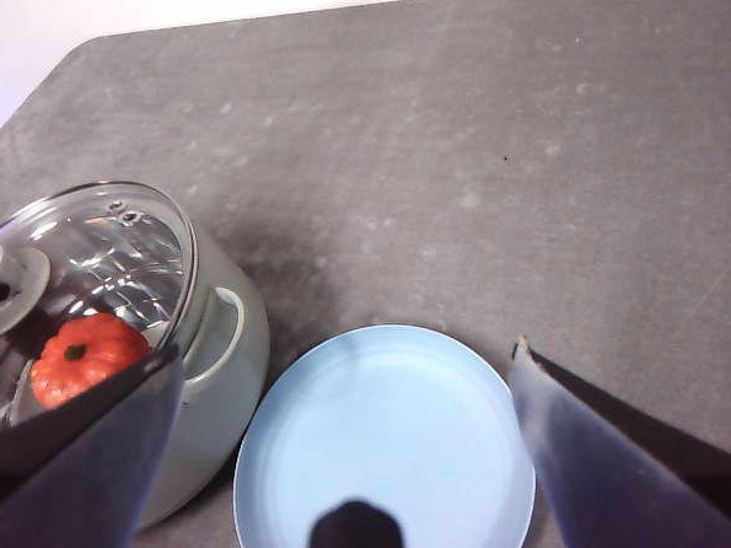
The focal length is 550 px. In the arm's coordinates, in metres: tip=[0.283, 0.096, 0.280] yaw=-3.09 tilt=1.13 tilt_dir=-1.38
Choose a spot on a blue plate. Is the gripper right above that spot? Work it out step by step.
Blue plate: at (391, 418)
Spot straight below the gripper: below the image
Gap right in the image ≈ -0.037 m
Gap up in the image ≈ 0.108 m
Image right, in the arm's axes = (cos(yaw), sin(yaw)) = (cos(-3.09), sin(-3.09)) = (-0.999, -0.052)
Image up, in the arm's axes = (-sin(yaw), cos(yaw)) = (0.052, -0.999)
Move = gap right × image right + gap up × image up = -0.037 × (-0.999, -0.052) + 0.108 × (0.052, -0.999) = (0.043, -0.106) m
New position = tip + move = (0.283, 0.096) + (0.043, -0.106) = (0.326, -0.010) m
Length of the move = √(0.043² + (-0.106)²) = 0.114 m
Lined up (within 0.02 m)? 0.114 ≥ 0.02, so no
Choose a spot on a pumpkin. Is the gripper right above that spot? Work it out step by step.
Pumpkin: at (93, 345)
Spot straight below the gripper: below the image
Gap right in the image ≈ -0.228 m
Gap up in the image ≈ 0.141 m
Image right, in the arm's axes = (cos(yaw), sin(yaw)) = (cos(-3.09), sin(-3.09)) = (-0.999, -0.052)
Image up, in the arm's axes = (-sin(yaw), cos(yaw)) = (0.052, -0.999)
Move = gap right × image right + gap up × image up = -0.228 × (-0.999, -0.052) + 0.141 × (0.052, -0.999) = (0.235, -0.129) m
New position = tip + move = (0.283, 0.096) + (0.235, -0.129) = (0.518, -0.033) m
Length of the move = √(0.235² + (-0.129)²) = 0.268 m
Lined up (within 0.02 m)? 0.268 ≥ 0.02, so no
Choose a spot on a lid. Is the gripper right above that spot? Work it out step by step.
Lid: at (109, 246)
Spot straight below the gripper: below the image
Gap right in the image ≈ -0.247 m
Gap up in the image ≈ 0.238 m
Image right, in the arm's axes = (cos(yaw), sin(yaw)) = (cos(-3.09), sin(-3.09)) = (-0.999, -0.052)
Image up, in the arm's axes = (-sin(yaw), cos(yaw)) = (0.052, -0.999)
Move = gap right × image right + gap up × image up = -0.247 × (-0.999, -0.052) + 0.238 × (0.052, -0.999) = (0.259, -0.225) m
New position = tip + move = (0.283, 0.096) + (0.259, -0.225) = (0.542, -0.129) m
Length of the move = √(0.259² + (-0.225)²) = 0.343 m
Lined up (within 0.02 m)? 0.343 ≥ 0.02, so no
